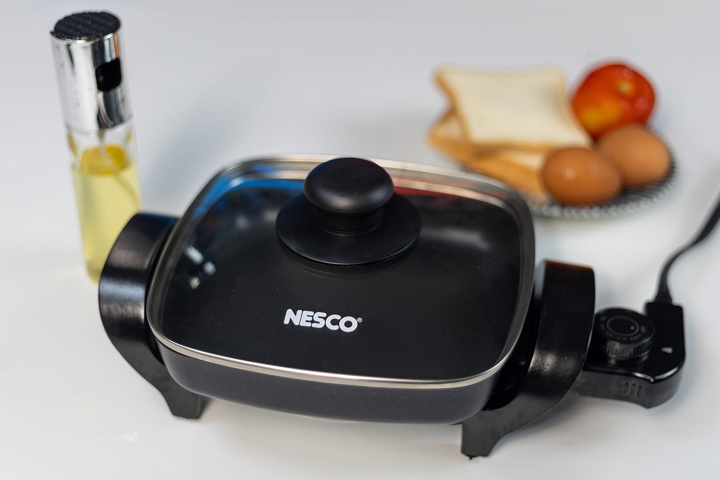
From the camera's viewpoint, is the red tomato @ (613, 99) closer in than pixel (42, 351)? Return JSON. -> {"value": false}
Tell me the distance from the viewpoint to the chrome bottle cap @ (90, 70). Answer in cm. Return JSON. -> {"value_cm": 73.9}
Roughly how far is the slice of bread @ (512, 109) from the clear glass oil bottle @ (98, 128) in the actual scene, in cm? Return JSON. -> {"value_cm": 33.3}
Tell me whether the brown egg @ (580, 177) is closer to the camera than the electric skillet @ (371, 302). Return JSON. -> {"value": false}
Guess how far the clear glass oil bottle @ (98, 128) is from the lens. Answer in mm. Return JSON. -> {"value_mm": 767}
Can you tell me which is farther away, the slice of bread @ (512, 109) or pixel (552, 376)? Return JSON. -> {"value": "slice of bread @ (512, 109)"}
